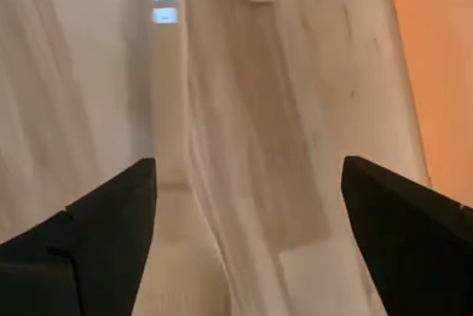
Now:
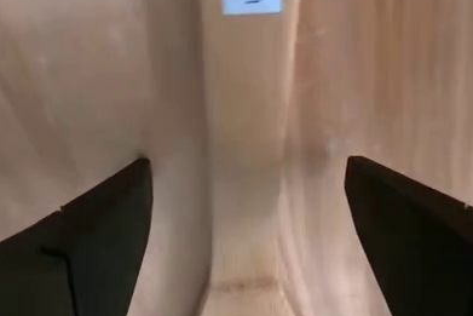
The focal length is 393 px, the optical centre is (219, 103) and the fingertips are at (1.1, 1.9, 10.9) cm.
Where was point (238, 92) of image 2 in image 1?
[164, 64]
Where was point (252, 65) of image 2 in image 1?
[169, 50]
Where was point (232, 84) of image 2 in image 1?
[162, 60]
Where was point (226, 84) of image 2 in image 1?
[159, 60]
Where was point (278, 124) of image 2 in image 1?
[183, 87]
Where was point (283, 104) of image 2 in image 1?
[184, 71]
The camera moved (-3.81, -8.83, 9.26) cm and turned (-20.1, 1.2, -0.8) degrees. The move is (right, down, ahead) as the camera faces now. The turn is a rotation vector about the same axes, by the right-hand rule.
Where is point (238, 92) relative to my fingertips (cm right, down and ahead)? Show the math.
Match in image 1: (164, 64)
Lens distortion: small
With the camera's turn undone = (164, 64) rotated by (20.1, -1.2, 0.8) degrees = (151, -88)
Parallax in y = -88 - 92 = -180 px
Pixels from centre = -88 - 103 = -191 px
Depth = (focal length * move down - pixels from centre * move ahead) / parallax = (393 * (-8.83) - (-191) * 9.26) / (-180) = (-3470.19 - (-1768.66)) / (-180) = -1701.53 / (-180) = 9.5 cm
Right of the camera = (x - centre x) * depth / focal length = (238 - 219) * 9.5 / 393 = 0.5 cm
Down from the camera = (y - centre y) * depth / focal length = (92 - 103) * 9.5 / 393 = -0.3 cm
Offset = (right, down, depth) - fingertips = (0.5, -0.3, 9.5) - (1.1, 1.9, 10.9) = (-0.6, -2.2, -1.4) cm
If I closed now, would that point be between the fingertips? no
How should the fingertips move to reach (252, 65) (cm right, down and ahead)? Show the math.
Match in image 1: (169, 50)
Lens distortion: small
With the camera's turn undone = (169, 50) rotated by (20.1, -1.2, 0.8) degrees = (156, -105)
Parallax in y = -105 - 65 = -170 px
Pixels from centre = -105 - 103 = -208 px
Depth = (focal length * move down - pixels from centre * move ahead) / parallax = (393 * (-8.83) - (-208) * 9.26) / (-170) = (-3470.19 - (-1926.08)) / (-170) = -1544.11 / (-170) = 9.1 cm
Right of the camera = (x - centre x) * depth / focal length = (252 - 219) * 9.1 / 393 = 0.8 cm
Down from the camera = (y - centre y) * depth / focal length = (65 - 103) * 9.1 / 393 = -0.9 cm
Offset = (right, down, depth) - fingertips = (0.8, -0.9, 9.1) - (1.1, 1.9, 10.9) = (-0.3, -2.8, -1.8) cm
If I closed now, would that point be between the fingertips? no
